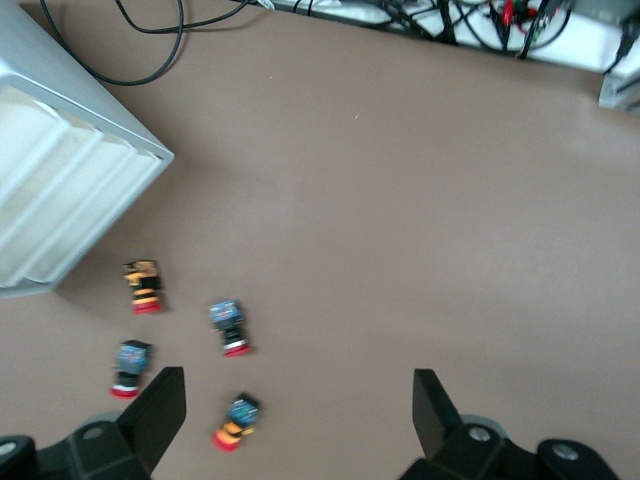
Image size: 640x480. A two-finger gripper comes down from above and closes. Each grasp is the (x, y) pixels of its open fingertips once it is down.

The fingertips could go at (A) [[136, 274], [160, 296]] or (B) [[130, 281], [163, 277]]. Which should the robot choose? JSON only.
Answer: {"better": "B", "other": "too_narrow"}

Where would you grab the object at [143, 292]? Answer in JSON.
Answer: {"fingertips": [[127, 289], [168, 273]]}

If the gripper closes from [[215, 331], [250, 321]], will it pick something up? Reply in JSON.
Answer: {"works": true}

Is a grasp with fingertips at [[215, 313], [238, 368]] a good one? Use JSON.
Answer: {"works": false, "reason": "finger_hits_object"}

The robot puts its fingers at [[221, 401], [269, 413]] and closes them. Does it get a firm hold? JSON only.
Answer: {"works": true}

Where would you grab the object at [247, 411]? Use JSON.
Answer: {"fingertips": [[224, 410], [259, 432]]}

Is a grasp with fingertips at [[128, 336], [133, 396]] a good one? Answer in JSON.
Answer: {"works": true}

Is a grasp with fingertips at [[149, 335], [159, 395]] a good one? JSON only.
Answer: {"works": false, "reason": "slips"}

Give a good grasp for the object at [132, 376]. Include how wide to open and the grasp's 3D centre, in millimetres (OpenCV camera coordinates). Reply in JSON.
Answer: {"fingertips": [[130, 336], [135, 396]], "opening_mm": 90, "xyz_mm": [-284, 183, 575]}

